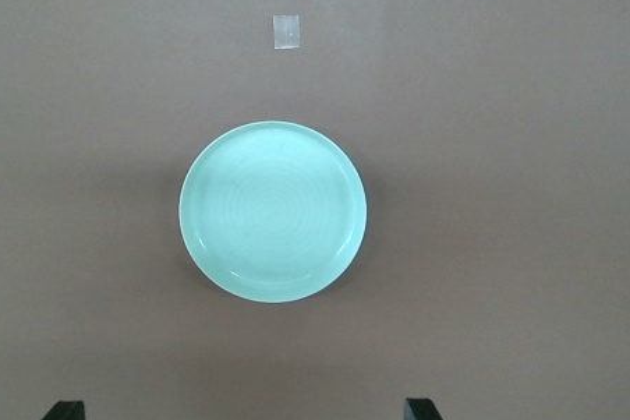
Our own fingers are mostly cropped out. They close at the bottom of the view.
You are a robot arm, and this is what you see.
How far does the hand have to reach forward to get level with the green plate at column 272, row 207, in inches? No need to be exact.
The green plate at column 272, row 207 is 15 in ahead.
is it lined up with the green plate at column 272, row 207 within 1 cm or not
No.
